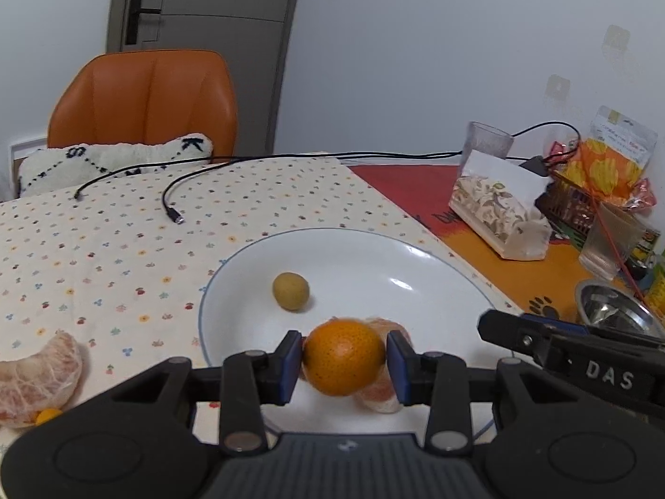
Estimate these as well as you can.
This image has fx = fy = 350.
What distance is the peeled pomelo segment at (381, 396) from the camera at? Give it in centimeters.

about 18.9 cm

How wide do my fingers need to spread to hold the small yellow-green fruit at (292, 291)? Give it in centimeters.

about 2.7 cm

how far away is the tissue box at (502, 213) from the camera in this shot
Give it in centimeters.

about 40.0 cm

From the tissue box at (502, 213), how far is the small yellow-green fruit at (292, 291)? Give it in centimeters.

about 28.8 cm

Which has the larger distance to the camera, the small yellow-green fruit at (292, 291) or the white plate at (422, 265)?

the white plate

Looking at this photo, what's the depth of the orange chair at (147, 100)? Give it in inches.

about 26.6 in

